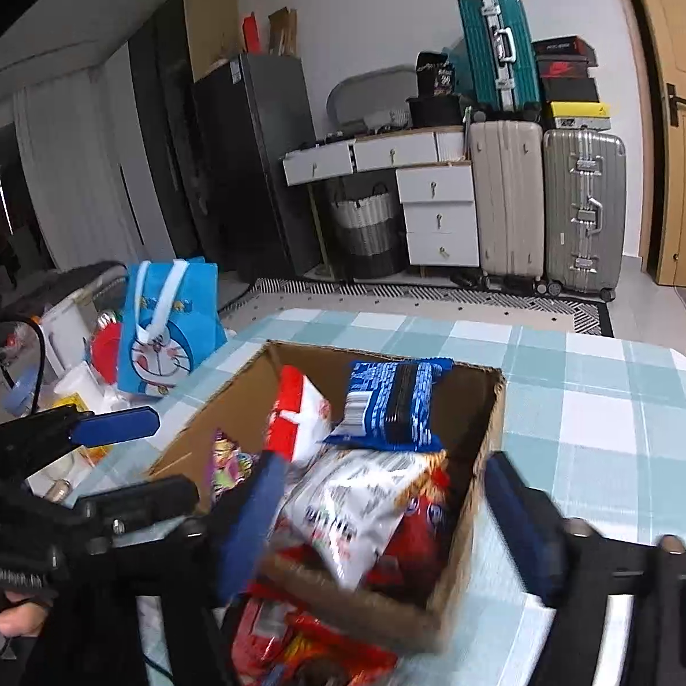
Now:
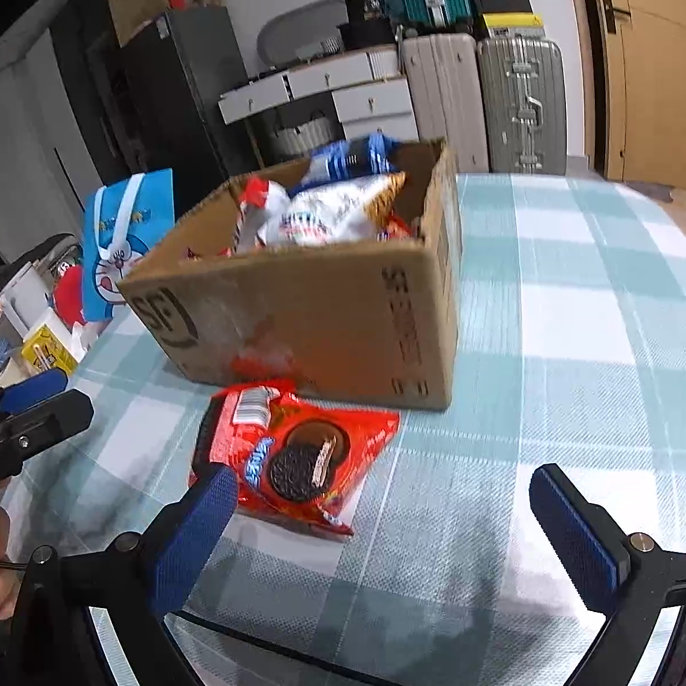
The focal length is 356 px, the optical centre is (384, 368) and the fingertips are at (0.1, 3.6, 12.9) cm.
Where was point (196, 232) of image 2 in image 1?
[228, 404]
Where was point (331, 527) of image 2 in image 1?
out of view
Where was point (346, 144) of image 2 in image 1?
[391, 377]
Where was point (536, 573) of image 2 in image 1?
out of view
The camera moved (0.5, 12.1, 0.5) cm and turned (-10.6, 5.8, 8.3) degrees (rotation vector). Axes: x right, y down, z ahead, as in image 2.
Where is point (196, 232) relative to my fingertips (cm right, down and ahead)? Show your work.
Match in image 1: (228, 404)
Lens distortion: too large to triangulate
Depth by eye ≈ 25.6 cm
Right of the camera ≈ -16.1 cm
Down from the camera ≈ -11.6 cm
From the fingertips = (right, down, depth) - fingertips = (-16.1, -11.6, 25.6) - (0.1, 3.6, 12.9) = (-16.2, -15.2, 12.7) cm
Would the fingertips close on that exact spot? no
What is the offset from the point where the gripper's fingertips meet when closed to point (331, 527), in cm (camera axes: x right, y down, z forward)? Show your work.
Match in image 1: out of view, so can't triangulate
Depth by eye ≈ 15.7 cm
Right of the camera ≈ -2.6 cm
Down from the camera ≈ 7.6 cm
From the fingertips = (right, down, depth) - fingertips = (-2.6, 7.6, 15.7) - (0.1, 3.6, 12.9) = (-2.7, 4.0, 2.8) cm
Would the fingertips close on that exact spot? no
